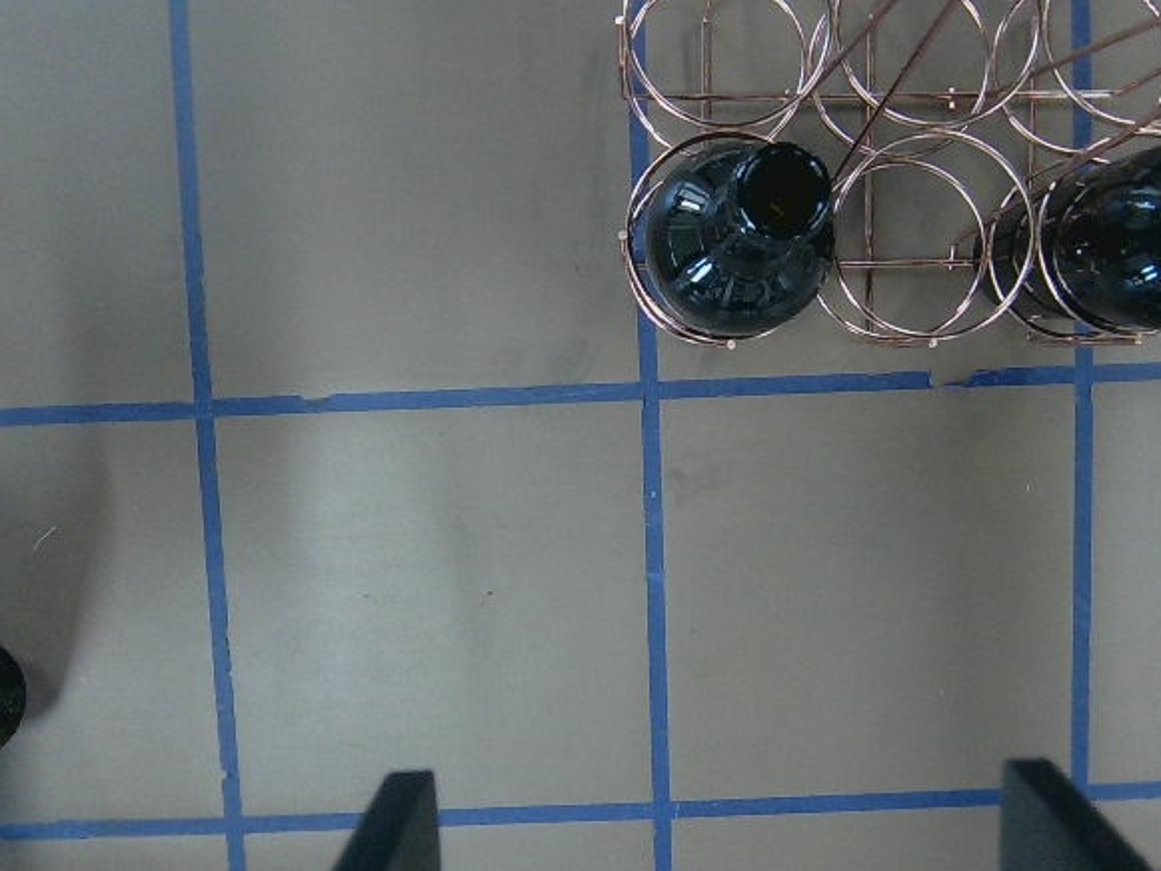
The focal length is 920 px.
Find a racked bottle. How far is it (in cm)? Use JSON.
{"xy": [740, 230], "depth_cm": 25.3}
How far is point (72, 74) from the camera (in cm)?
48.8
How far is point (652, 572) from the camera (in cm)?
51.4
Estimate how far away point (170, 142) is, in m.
0.492
